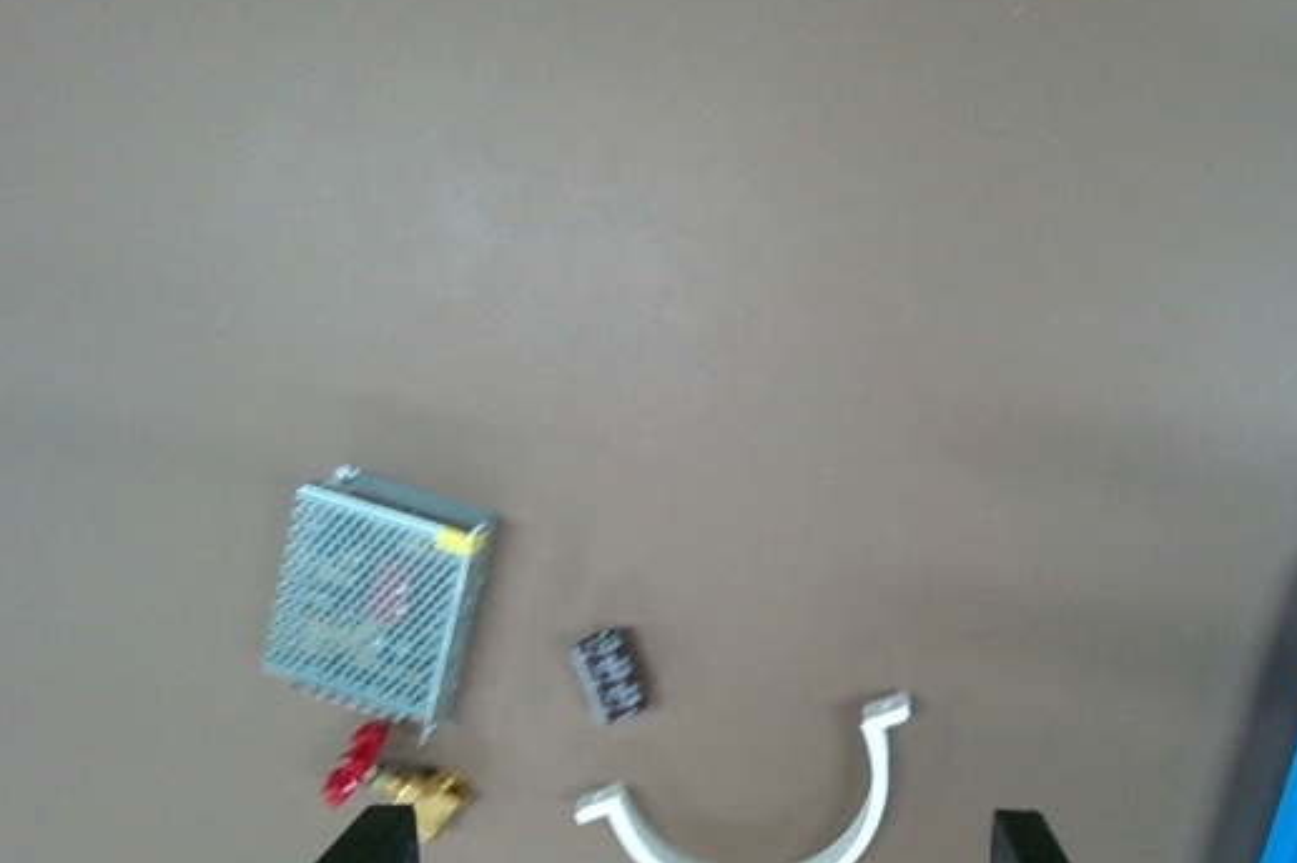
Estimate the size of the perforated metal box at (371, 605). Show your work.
Actual size ≈ 12.6 cm
Edges: (344, 702), (406, 485)
Size in the image = √((406 − 344)² + (702 − 485)²) = 226 px
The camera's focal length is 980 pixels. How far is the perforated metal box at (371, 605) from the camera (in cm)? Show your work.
Distance = focal length × actual size ÷ size in the image = 980 × 12.6 ÷ 226 = 54.6 cm
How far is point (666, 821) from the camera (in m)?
0.575
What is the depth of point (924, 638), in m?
0.545
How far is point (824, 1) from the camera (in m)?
0.498
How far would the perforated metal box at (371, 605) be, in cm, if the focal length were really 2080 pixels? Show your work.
Distance = focal length × actual size ÷ size in the image = 2080 × 12.6 ÷ 226 = 116.0 cm
